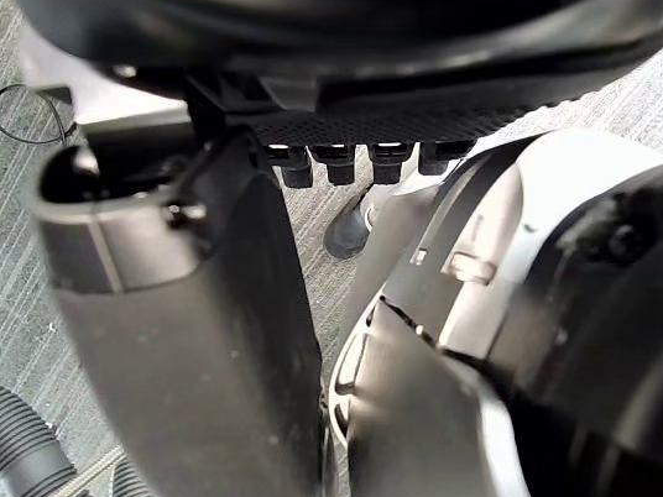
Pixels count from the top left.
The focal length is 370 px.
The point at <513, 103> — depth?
I'd say 6.2 cm.
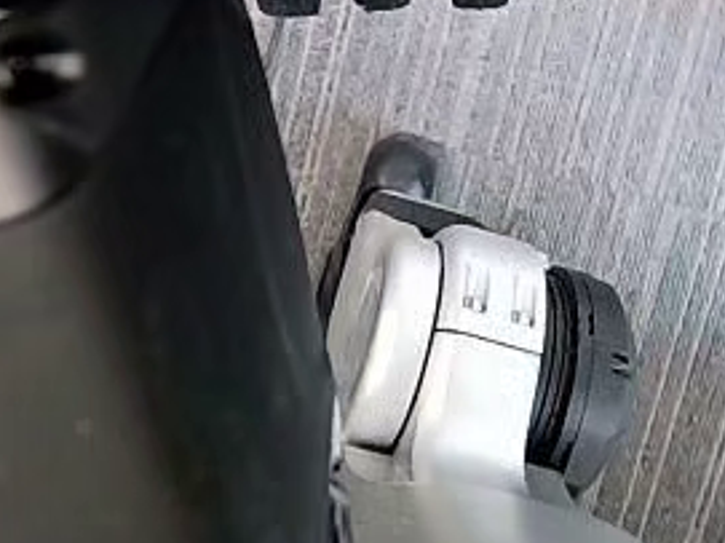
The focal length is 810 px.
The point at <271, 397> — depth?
I'd say 6.5 cm.
